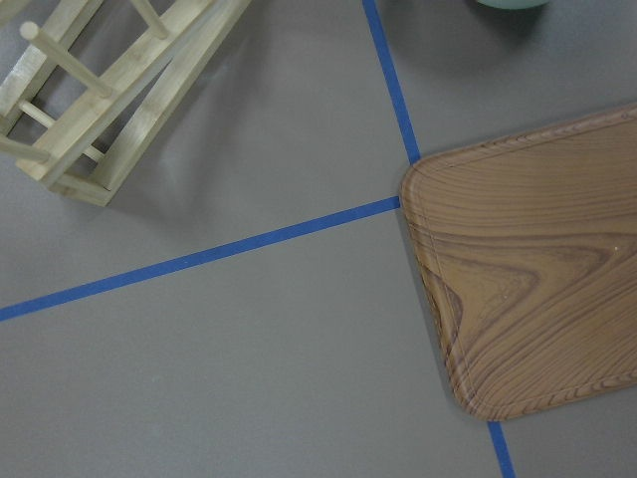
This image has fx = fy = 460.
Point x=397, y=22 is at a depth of 39 centimetres.
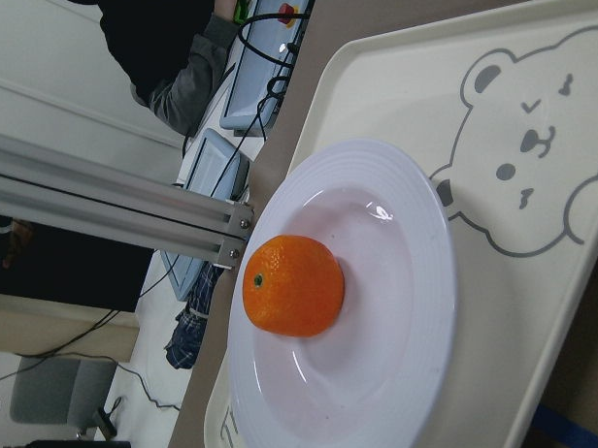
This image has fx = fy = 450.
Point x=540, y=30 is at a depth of 23 centimetres.
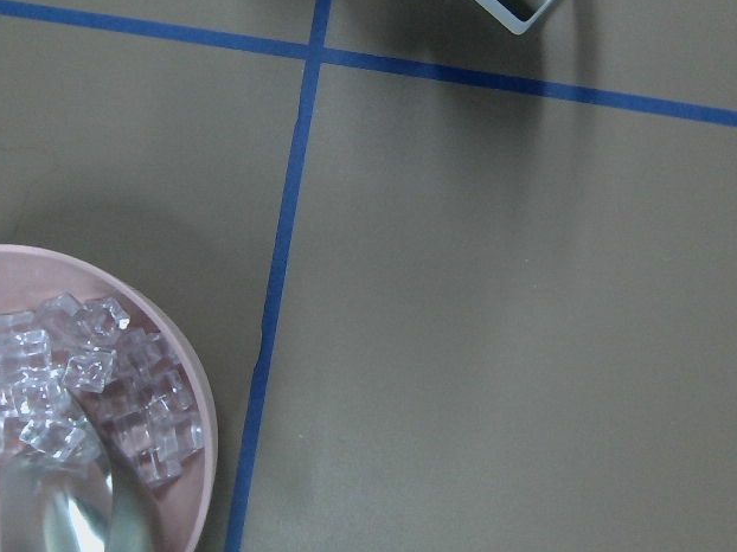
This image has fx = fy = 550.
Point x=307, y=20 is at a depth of 36 centimetres.
